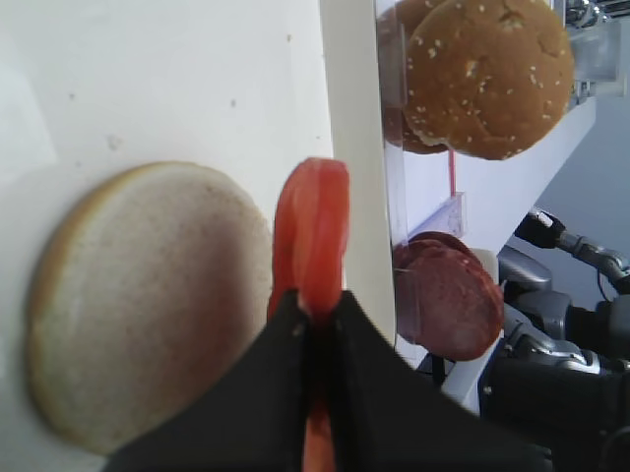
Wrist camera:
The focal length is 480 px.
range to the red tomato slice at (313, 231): 4.1 inches
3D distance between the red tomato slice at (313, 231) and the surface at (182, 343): 2.7 inches
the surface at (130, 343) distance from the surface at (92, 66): 3.0 inches
